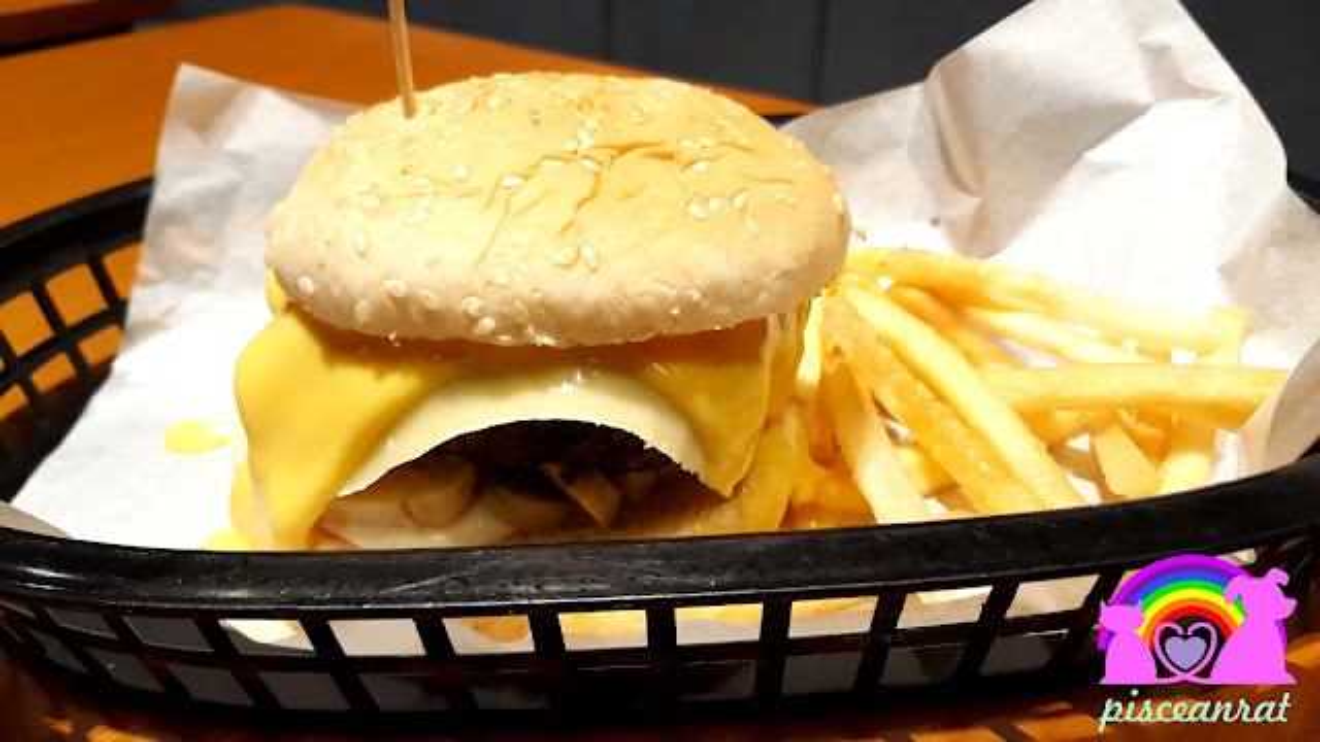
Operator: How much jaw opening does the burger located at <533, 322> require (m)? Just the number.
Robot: 0.114
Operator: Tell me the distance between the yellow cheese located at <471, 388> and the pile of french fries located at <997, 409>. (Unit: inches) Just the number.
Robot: 3.9
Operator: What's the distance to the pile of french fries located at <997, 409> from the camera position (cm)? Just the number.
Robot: 25.6
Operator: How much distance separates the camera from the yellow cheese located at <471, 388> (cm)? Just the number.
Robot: 23.8
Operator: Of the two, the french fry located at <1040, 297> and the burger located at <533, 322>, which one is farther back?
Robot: french fry
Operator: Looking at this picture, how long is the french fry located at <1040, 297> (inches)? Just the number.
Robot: 3.3
